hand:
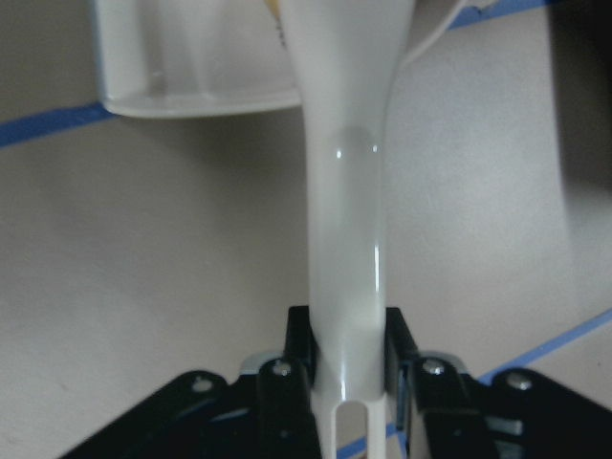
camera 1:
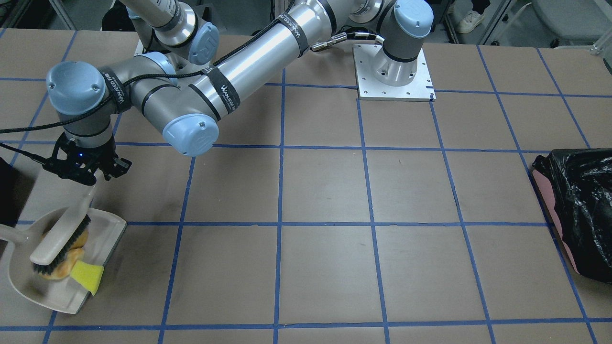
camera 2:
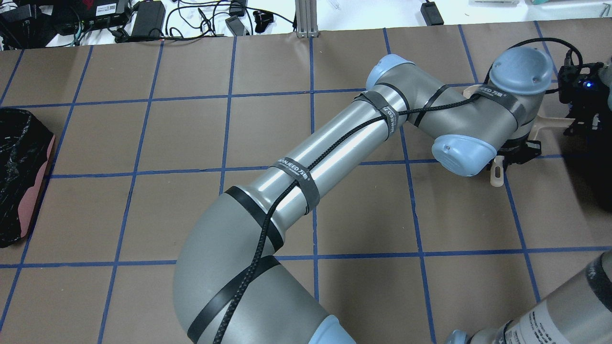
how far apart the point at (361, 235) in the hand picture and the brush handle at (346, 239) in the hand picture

0.5 cm

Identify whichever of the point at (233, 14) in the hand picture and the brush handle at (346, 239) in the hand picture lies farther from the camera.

The point at (233, 14) in the hand picture

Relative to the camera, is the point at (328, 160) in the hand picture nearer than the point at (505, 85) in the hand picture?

Yep

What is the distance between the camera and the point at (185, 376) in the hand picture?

10.8 cm

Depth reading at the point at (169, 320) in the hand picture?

23.8 cm

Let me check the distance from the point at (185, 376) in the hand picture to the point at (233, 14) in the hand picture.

17.9 cm

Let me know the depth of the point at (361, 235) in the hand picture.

13.6 cm

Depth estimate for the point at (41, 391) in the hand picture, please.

22.4 cm

